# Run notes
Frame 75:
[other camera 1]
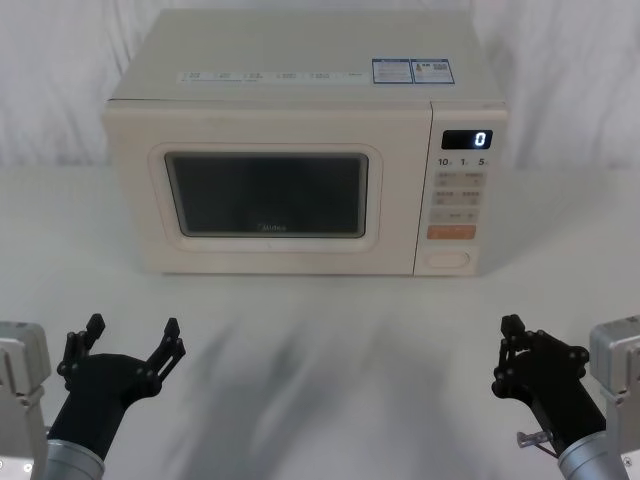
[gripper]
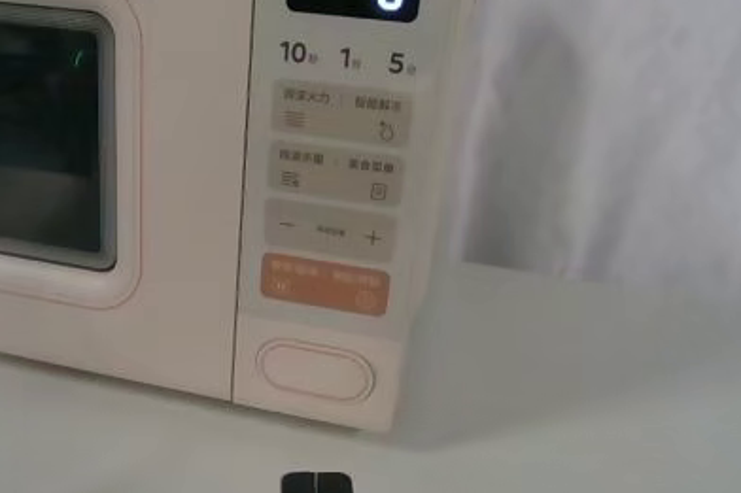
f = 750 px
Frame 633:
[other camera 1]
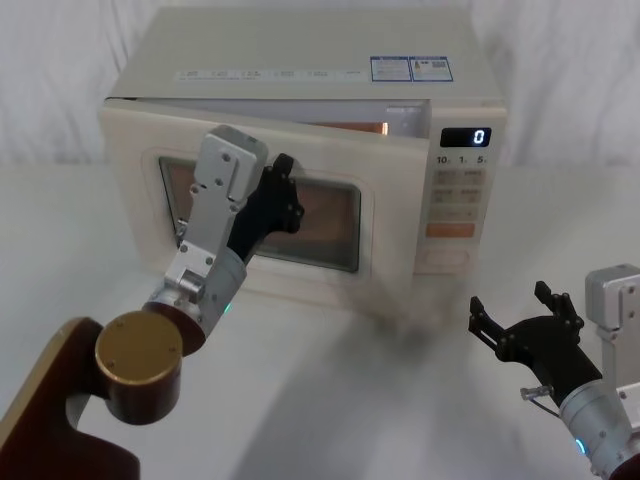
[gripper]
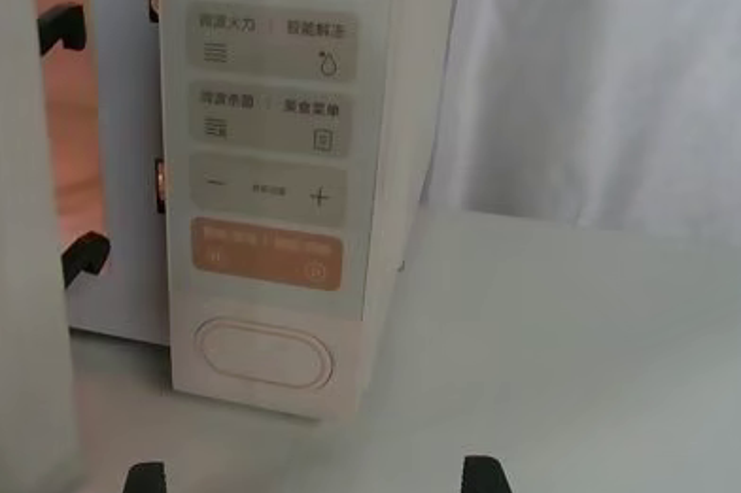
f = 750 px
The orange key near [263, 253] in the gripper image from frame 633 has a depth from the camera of 28.1 cm.
